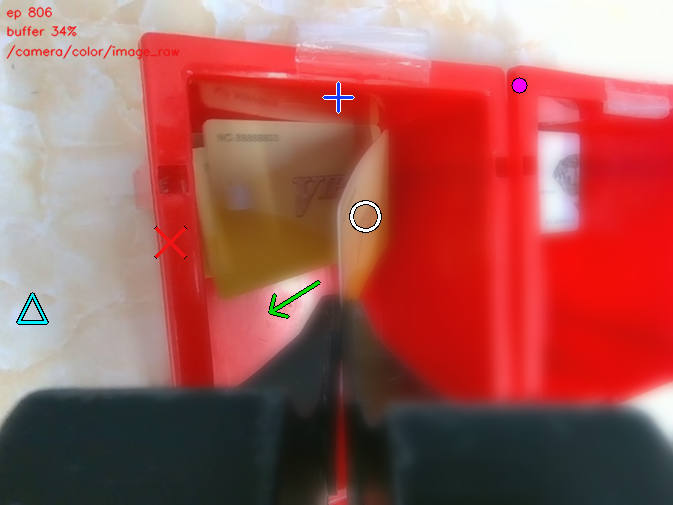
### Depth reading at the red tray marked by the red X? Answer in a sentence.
Measured from the camera, the red tray marked by the red X is 0.115 m away.

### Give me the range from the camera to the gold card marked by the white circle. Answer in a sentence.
The z-distance from the camera to the gold card marked by the white circle is 0.164 m.

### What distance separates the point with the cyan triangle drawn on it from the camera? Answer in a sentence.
In camera coordinates, the point with the cyan triangle drawn on it has a depth of 0.168 m.

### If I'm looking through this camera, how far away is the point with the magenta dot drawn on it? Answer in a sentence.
Relative to the camera, the point with the magenta dot drawn on it sits at a depth of 0.155 m.

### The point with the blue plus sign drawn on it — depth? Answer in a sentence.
The estimated depth of the point with the blue plus sign drawn on it from the camera is 0.144 m.

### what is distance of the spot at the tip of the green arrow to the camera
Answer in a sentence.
The camera sees the spot at the tip of the green arrow at a depth of 0.205 m.

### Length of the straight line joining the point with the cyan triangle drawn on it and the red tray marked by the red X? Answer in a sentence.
The red tray marked by the red X lies at a distance from the point with the cyan triangle drawn on it of about 0.092 m.

